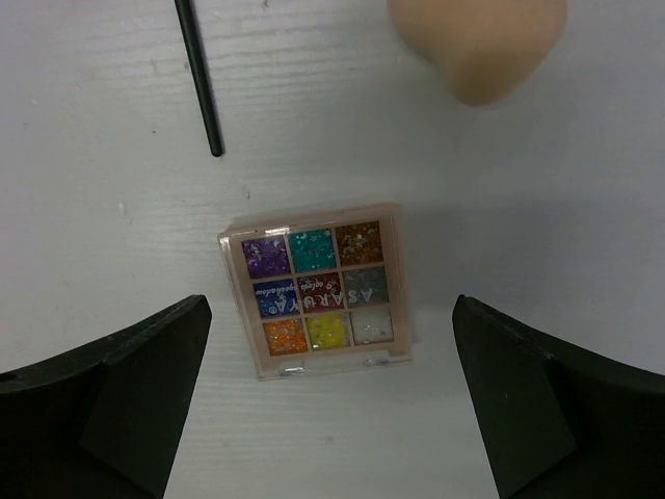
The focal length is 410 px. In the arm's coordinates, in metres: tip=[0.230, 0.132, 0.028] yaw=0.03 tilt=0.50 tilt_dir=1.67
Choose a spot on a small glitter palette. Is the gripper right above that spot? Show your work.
Small glitter palette: at (317, 292)
Spot straight below the gripper: (332, 280)
Gap right in the image ≈ -0.006 m
Gap up in the image ≈ -0.006 m
Image right, in the arm's axes = (cos(yaw), sin(yaw)) = (cos(0.03), sin(0.03)) = (1.000, 0.030)
Image up, in the arm's axes = (-sin(yaw), cos(yaw)) = (-0.030, 1.000)
Move = gap right · image right + gap up · image up = -0.006 · (1.000, 0.030) + (-0.006) · (-0.030, 1.000) = (-0.006, -0.006) m
Target = tip + move = (0.230, 0.132) + (-0.006, -0.006) = (0.224, 0.126) m
Distance to move = √((-0.006)² + (-0.006)²) = 0.008 m
Lined up (within 0.02 m)? 0.008 < 0.02, so yes
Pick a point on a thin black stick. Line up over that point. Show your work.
Thin black stick: at (198, 78)
Spot straight below the gripper: (332, 280)
Gap right in the image ≈ -0.047 m
Gap up in the image ≈ 0.078 m
Image right, in the arm's axes = (cos(yaw), sin(yaw)) = (cos(0.03), sin(0.03)) = (1.000, 0.030)
Image up, in the arm's axes = (-sin(yaw), cos(yaw)) = (-0.030, 1.000)
Move = gap right · image right + gap up · image up = -0.047 · (1.000, 0.030) + 0.078 · (-0.030, 1.000) = (-0.049, 0.077) m
Target = tip + move = (0.230, 0.132) + (-0.049, 0.077) = (0.181, 0.209) m
Distance to move = √((-0.049)² + 0.077²) = 0.091 m
Lined up before the move (within 0.02 m)? 0.091 ≥ 0.02, so no
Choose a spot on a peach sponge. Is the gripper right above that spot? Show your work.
Peach sponge: at (478, 43)
Spot straight below the gripper: (332, 280)
Gap right in the image ≈ 0.044 m
Gap up in the image ≈ 0.085 m
Image right, in the arm's axes = (cos(yaw), sin(yaw)) = (cos(0.03), sin(0.03)) = (1.000, 0.030)
Image up, in the arm's axes = (-sin(yaw), cos(yaw)) = (-0.030, 1.000)
Move = gap right · image right + gap up · image up = 0.044 · (1.000, 0.030) + 0.085 · (-0.030, 1.000) = (0.041, 0.086) m
Target = tip + move = (0.230, 0.132) + (0.041, 0.086) = (0.271, 0.218) m
Distance to move = √(0.041² + 0.086²) = 0.095 m
Lined up (within 0.02 m)? 0.095 ≥ 0.02, so no
